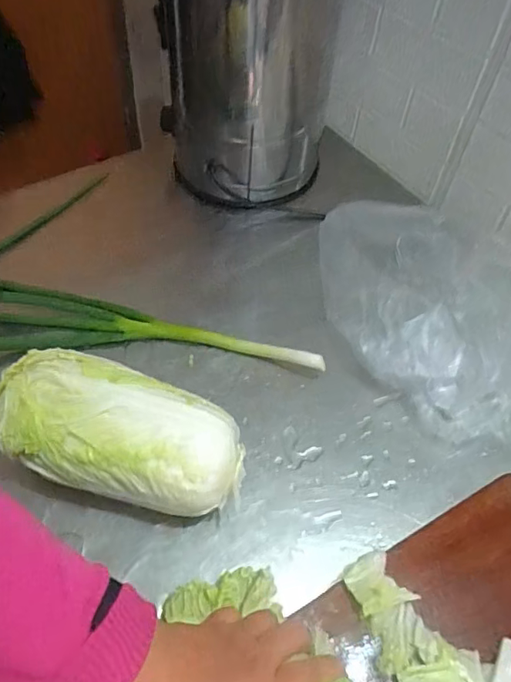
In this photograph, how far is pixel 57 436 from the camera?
1.578 ft

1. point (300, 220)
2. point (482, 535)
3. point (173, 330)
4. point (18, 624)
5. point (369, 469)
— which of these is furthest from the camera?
point (300, 220)

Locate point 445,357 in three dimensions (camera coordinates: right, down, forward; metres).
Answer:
(0.196, 0.017, 0.582)

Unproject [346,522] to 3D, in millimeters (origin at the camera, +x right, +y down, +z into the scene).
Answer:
(90, 184, 560)

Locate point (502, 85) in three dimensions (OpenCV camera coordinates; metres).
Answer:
(0.294, -0.308, 0.658)

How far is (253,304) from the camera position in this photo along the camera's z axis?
2.421 ft

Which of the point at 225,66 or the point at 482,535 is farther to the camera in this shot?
the point at 225,66

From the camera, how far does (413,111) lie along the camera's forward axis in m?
0.79

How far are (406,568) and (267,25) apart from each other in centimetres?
67.7

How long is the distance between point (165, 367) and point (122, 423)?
168 millimetres

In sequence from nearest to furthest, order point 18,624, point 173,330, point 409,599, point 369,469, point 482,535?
point 18,624
point 409,599
point 482,535
point 369,469
point 173,330

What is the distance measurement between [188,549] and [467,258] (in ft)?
1.36

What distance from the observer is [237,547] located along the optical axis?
534mm

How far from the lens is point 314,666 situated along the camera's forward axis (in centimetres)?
40.0

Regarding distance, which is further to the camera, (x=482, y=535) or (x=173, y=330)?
(x=173, y=330)

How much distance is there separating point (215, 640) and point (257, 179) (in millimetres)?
603

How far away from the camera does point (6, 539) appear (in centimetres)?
30.3

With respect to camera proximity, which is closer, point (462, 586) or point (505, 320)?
point (462, 586)

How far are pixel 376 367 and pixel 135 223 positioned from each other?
468 millimetres

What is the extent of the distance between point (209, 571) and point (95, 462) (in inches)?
6.17

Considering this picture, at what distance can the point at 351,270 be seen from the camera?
65.9 centimetres

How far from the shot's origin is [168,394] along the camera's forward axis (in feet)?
1.68

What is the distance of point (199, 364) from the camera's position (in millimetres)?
646
